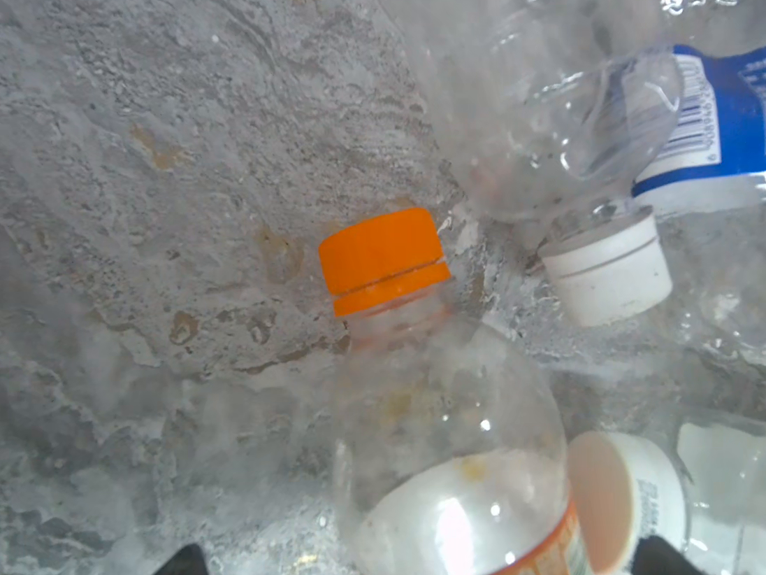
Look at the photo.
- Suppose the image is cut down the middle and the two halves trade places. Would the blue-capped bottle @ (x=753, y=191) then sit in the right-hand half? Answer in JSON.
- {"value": "no"}
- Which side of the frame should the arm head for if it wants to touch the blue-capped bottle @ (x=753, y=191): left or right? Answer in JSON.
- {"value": "right"}
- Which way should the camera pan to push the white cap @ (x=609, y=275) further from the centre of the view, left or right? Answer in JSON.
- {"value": "left"}
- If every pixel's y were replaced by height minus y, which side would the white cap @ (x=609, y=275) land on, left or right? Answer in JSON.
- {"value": "right"}
